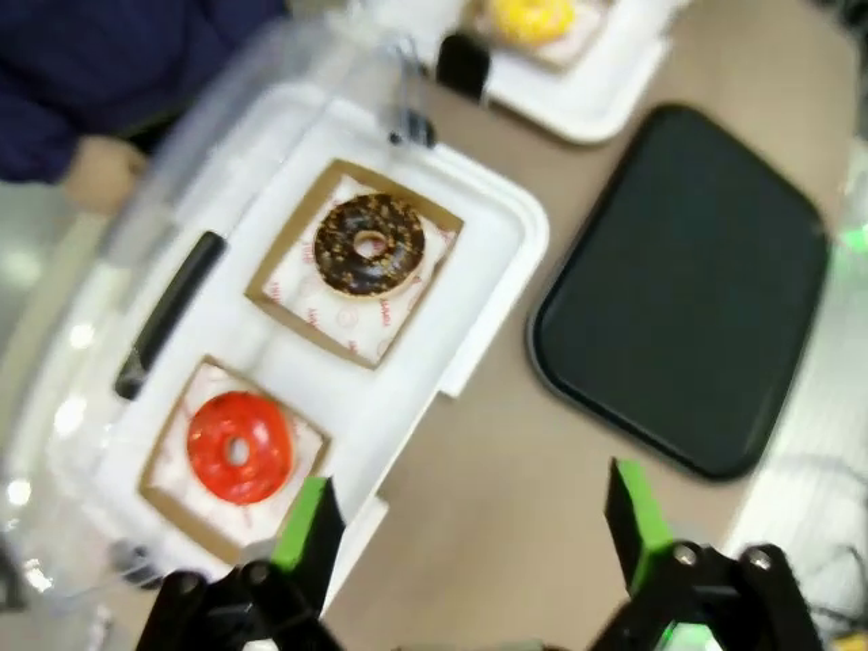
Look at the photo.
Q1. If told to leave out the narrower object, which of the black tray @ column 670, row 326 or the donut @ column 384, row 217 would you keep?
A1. the black tray

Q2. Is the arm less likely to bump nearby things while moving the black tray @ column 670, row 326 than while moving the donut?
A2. no

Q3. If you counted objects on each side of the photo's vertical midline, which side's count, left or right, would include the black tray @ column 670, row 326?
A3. right

